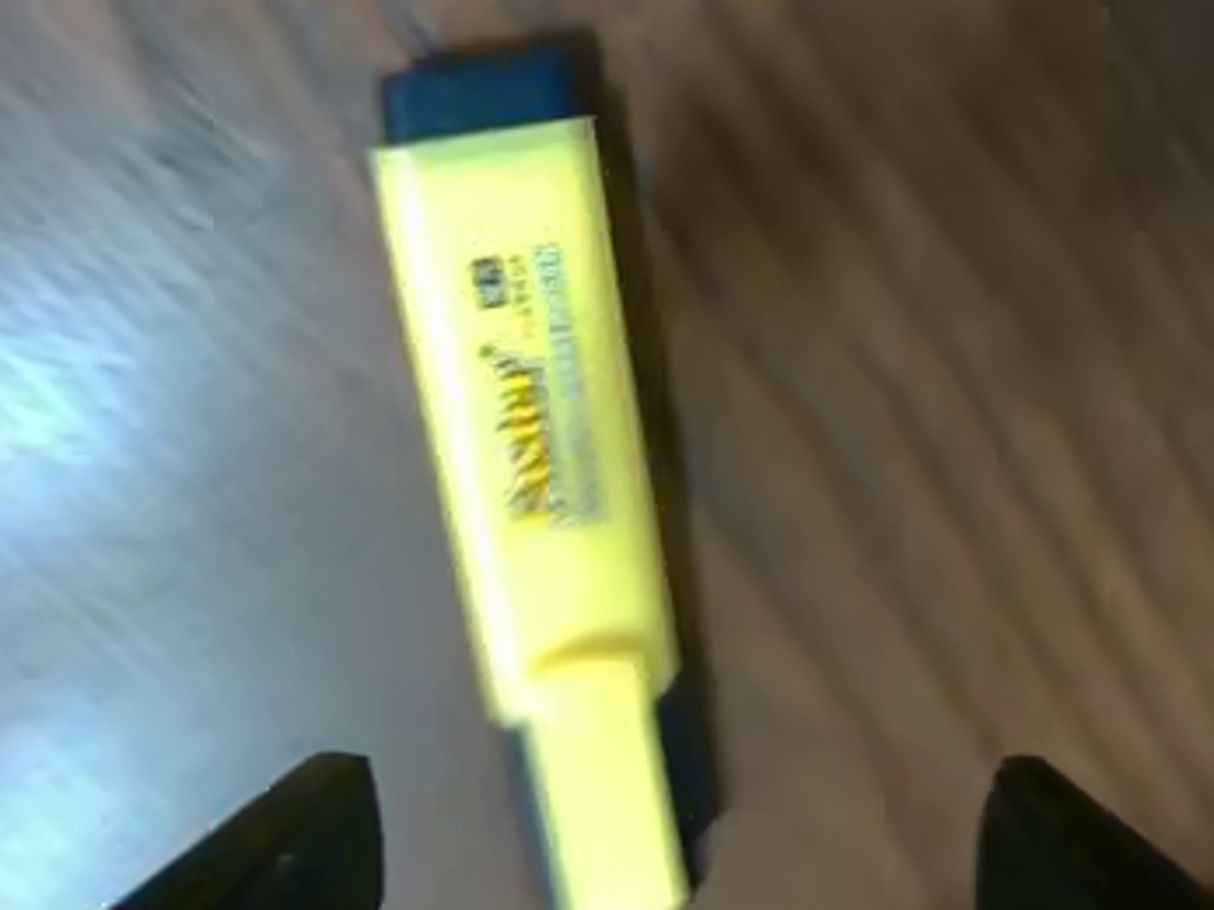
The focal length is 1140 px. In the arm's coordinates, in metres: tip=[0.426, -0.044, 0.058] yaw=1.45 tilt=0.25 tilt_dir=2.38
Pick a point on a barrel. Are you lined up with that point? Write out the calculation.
Barrel: at (533, 449)
Going straight down, the gripper lands at: (602, 580)
Offset right in the picture ≈ -0.008 m
Offset up in the picture ≈ 0.017 m
Picture right, in the arm's axes = (cos(yaw), sin(yaw)) = (cos(1.45), sin(1.45)) = (0.121, 0.993)
Picture up, in the arm's axes = (-sin(yaw), cos(yaw)) = (-0.993, 0.121)
Move = offset right × picture right + offset up × picture up = -0.008 × (0.121, 0.993) + 0.017 × (-0.993, 0.121) = (-0.018, -0.006) m
Target = tip + move = (0.426, -0.044) + (-0.018, -0.006) = (0.408, -0.050) m
Length of the move = √((-0.018)² + (-0.006)²) = 0.019 m
Lined up (within 0.02 m)? 0.019 < 0.02, so yes
